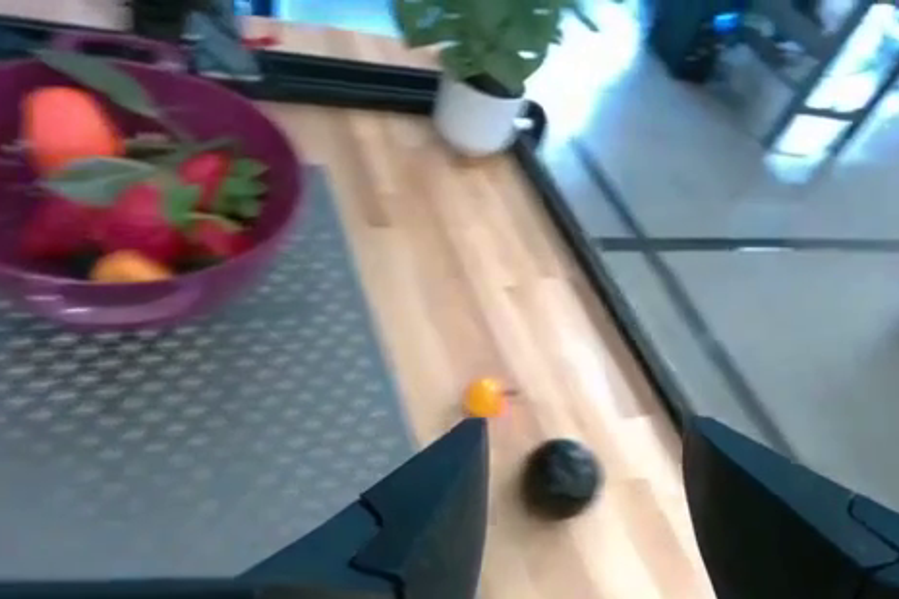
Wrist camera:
Viewing this photo the right way up, on which side of the smooth round orange fruit seen at (68, 134) does the small orange fruit seen at (486, 393) appear: left or right?
right
If the frame were rotated by two half-turns, where would the green leaf seen at (93, 180) sit relative to the small orange fruit seen at (486, 393), left or right?
left
If this picture were projected onto a translucent screen, which side would the smooth round orange fruit seen at (68, 134) be on for someone watching from behind it: right or left?
right
Which way should the gripper move sideways to back away from the green leaf seen at (93, 180), left or right, from the camera's view?
right
If this were one lens of a stereo pair, which would show the larger disparity between left and right images: the small orange fruit seen at (486, 393) or the smooth round orange fruit seen at (68, 134)?
the smooth round orange fruit
Suppose a sound pulse were emitted from the camera. Which would it hit later, the small orange fruit seen at (486, 393) or the smooth round orange fruit seen at (68, 134)?
the small orange fruit
